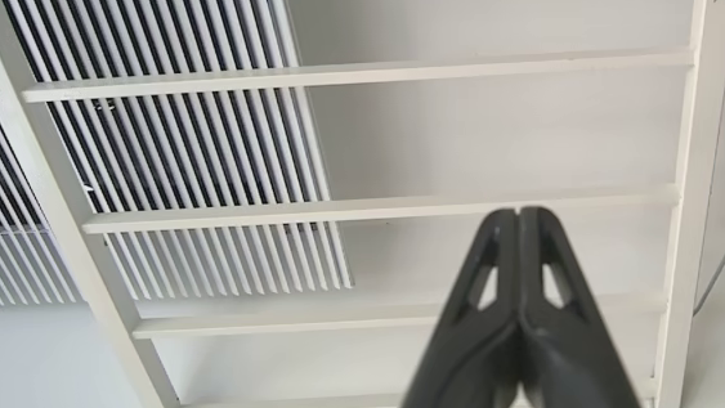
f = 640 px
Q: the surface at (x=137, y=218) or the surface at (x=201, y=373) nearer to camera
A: the surface at (x=137, y=218)
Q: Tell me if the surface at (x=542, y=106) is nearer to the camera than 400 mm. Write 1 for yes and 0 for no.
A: 0
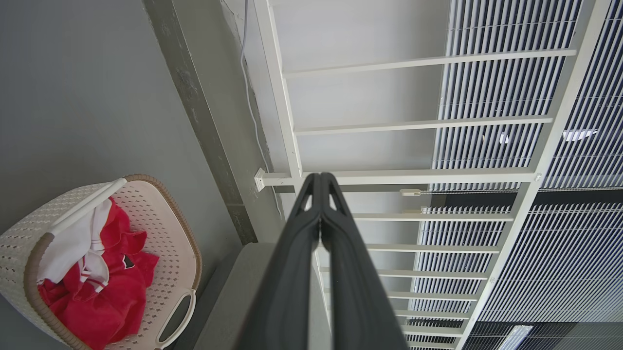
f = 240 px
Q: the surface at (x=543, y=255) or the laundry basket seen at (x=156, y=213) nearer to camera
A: the laundry basket seen at (x=156, y=213)
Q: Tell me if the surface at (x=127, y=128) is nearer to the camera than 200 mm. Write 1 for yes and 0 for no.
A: 0
